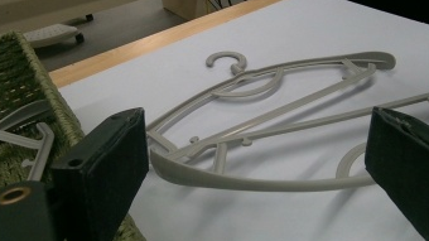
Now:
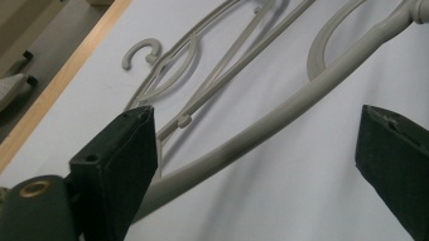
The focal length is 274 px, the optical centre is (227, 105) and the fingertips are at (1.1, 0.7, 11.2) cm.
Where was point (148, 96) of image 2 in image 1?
[222, 94]
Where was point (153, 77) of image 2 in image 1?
[231, 83]
